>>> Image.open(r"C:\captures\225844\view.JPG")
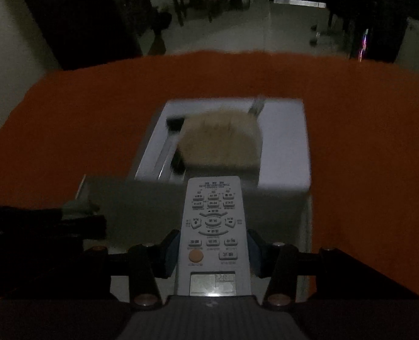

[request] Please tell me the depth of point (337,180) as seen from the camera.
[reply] Approximately 0.40 m.
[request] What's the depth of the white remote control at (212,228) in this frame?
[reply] Approximately 0.12 m.
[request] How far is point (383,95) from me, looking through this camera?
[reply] Approximately 0.51 m.
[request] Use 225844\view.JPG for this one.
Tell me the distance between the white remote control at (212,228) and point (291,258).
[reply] Approximately 0.05 m.
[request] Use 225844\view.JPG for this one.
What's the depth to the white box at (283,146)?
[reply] Approximately 0.45 m.
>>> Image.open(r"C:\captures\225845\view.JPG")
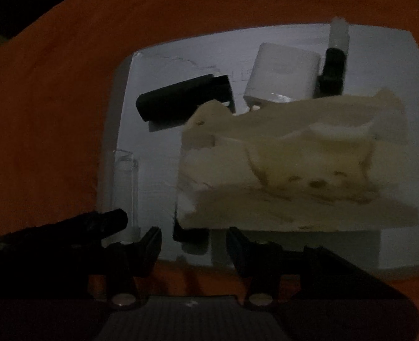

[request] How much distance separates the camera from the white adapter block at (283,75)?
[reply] Approximately 0.17 m.
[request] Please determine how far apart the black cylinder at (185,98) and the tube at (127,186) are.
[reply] Approximately 0.10 m.
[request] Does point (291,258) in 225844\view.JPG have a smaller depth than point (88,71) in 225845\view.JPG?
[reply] Yes.
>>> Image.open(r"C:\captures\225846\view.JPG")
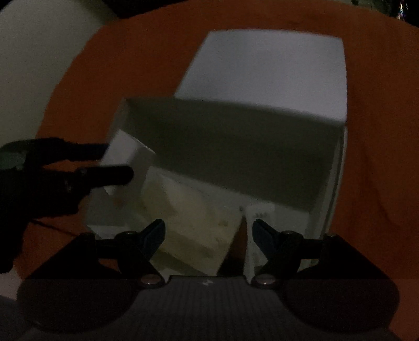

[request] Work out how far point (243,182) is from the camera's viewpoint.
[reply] Approximately 0.29 m.
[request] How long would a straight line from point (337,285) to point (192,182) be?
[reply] Approximately 0.29 m.
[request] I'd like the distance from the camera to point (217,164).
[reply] Approximately 0.31 m.
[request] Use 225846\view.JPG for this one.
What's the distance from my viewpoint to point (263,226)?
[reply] Approximately 0.12 m.
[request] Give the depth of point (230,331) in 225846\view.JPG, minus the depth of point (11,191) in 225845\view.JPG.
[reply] -0.25 m.
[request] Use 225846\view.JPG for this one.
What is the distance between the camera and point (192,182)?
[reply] Approximately 0.32 m.
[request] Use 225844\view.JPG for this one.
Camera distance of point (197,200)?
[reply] Approximately 0.13 m.
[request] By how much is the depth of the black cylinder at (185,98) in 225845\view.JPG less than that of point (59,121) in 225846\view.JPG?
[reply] 0.39 m.
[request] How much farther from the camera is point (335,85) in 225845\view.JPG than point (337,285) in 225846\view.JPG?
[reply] 0.12 m.
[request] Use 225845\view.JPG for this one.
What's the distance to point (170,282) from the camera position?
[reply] Approximately 0.19 m.
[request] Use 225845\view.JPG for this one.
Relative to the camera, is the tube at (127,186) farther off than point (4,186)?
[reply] No.
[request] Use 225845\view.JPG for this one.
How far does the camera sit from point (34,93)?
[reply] Approximately 0.31 m.
